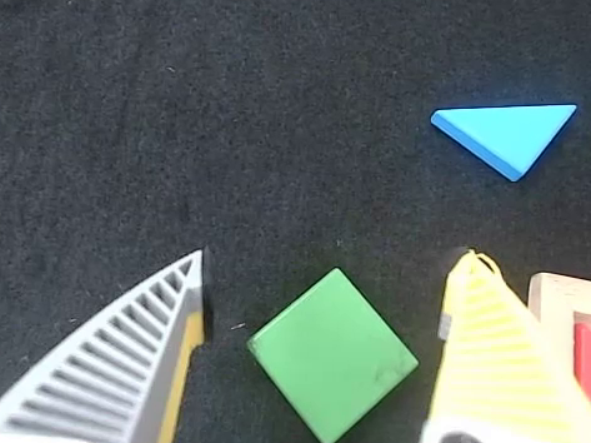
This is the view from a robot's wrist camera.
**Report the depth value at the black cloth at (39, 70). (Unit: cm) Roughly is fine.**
I'd say 21 cm.

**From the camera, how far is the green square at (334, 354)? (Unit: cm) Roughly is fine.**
Somewhere near 16 cm.

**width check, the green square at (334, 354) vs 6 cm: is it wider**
no

